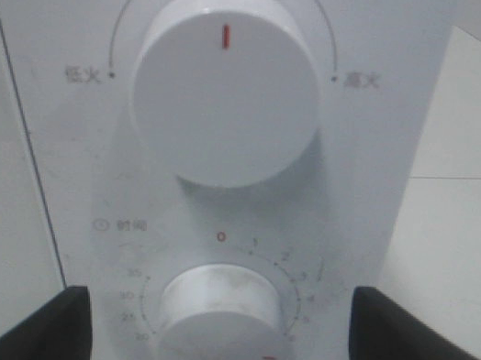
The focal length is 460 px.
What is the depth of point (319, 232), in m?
0.133
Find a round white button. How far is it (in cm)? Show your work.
Location: (225, 87)
Edges: (131, 91), (318, 91)
Span in the image = 318 - 131 = 187 px
Actual span ≈ 3.7 cm
Depth = focal length × actual span / span in the image = 460 × 3.7 / 187 = 9.1 cm
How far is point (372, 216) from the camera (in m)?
0.131
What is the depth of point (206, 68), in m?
0.090
